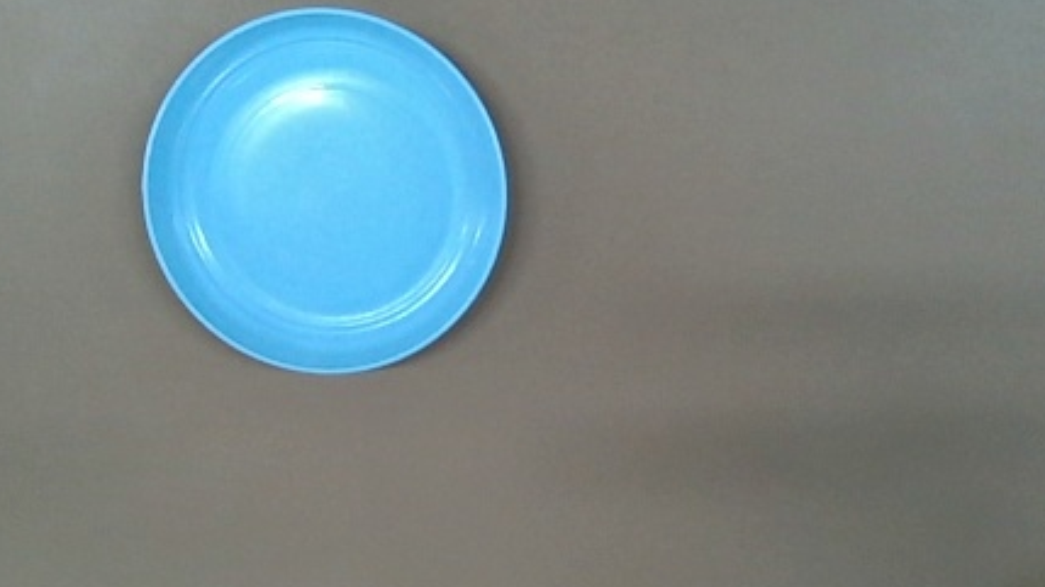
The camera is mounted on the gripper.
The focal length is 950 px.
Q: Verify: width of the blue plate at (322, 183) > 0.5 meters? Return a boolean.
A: False
